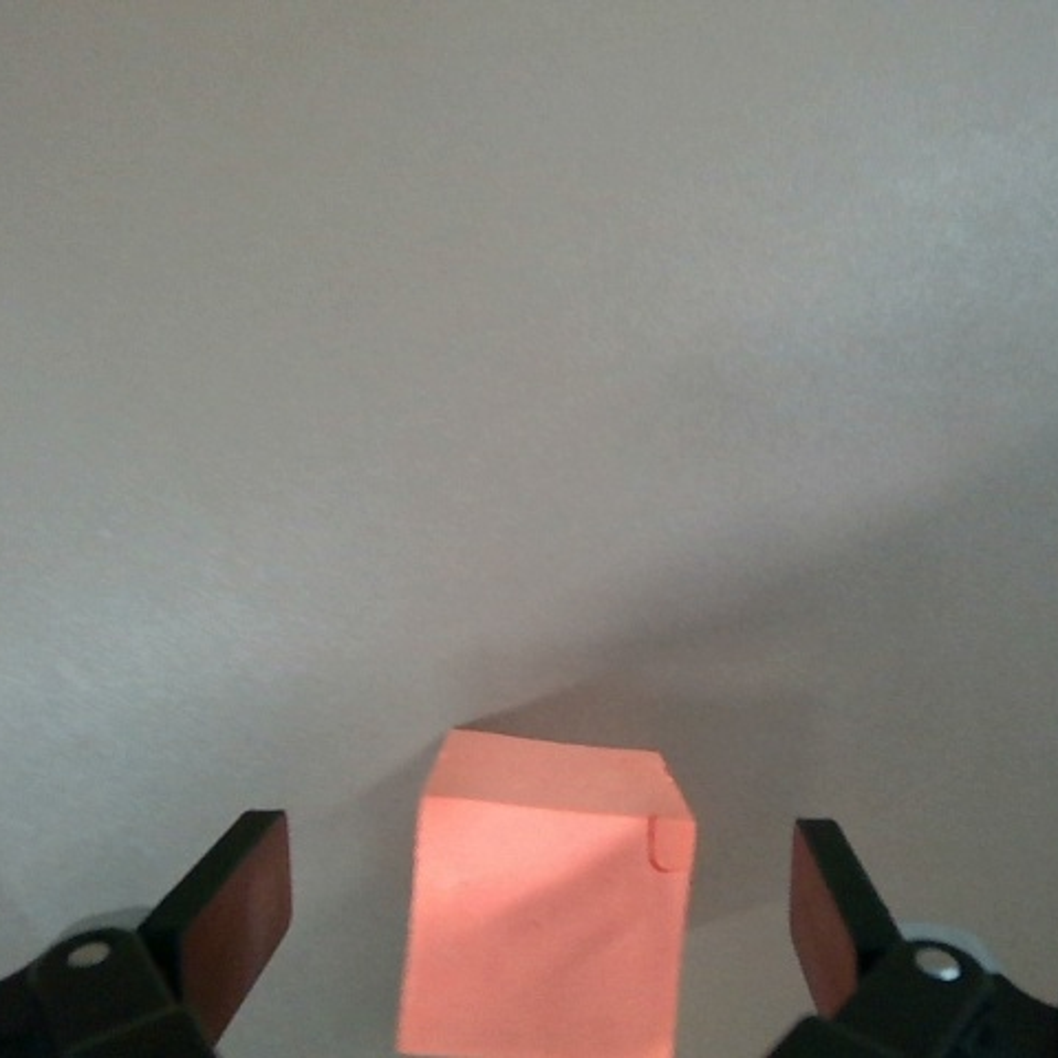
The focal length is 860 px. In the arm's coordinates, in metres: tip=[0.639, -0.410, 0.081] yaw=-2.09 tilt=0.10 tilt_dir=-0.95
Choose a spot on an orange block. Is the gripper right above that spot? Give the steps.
Orange block: pixel (552, 887)
Going straight down, the gripper lands at: (544, 819)
Gap right in the image: about 0.002 m
Gap up in the image: about -0.015 m
Image right, in the arm's axes = (cos(yaw), sin(yaw)) = (cos(-2.09), sin(-2.09)) = (-0.496, -0.868)
Image up, in the arm's axes = (-sin(yaw), cos(yaw)) = (0.868, -0.496)
Move = gap right * image right + gap up * image up = 0.002 * (-0.496, -0.868) + (-0.015) * (0.868, -0.496) = (-0.014, 0.006) m
New position = tip + move = (0.639, -0.410) + (-0.014, 0.006) = (0.625, -0.404) m
Length of the move = sqrt((-0.014)^2 + 0.006^2) = 0.015 m
Lined up (within 0.02 m)? 0.015 < 0.02, so yes
